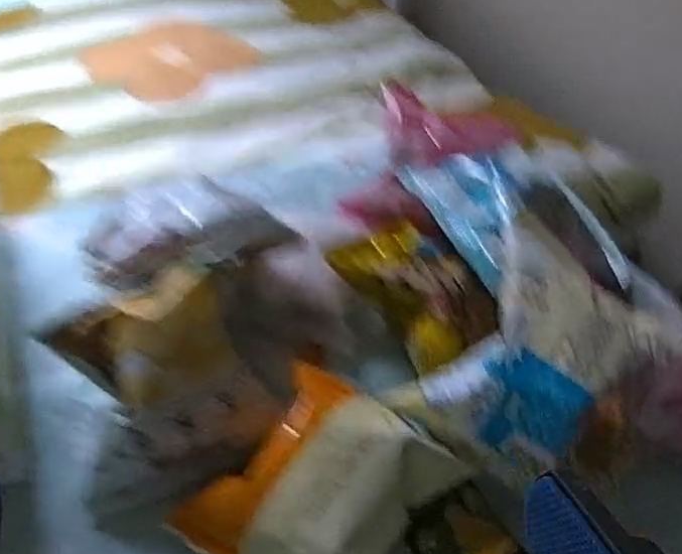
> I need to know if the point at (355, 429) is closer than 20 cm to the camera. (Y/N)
N
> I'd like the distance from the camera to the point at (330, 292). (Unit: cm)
38.8 cm.
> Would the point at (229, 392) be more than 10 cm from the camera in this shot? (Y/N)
Y
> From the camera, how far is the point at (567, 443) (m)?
I'd say 0.280 m.
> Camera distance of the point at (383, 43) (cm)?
I'd say 111.9 cm.
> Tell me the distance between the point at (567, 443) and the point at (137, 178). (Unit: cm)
They're about 69.5 cm apart.
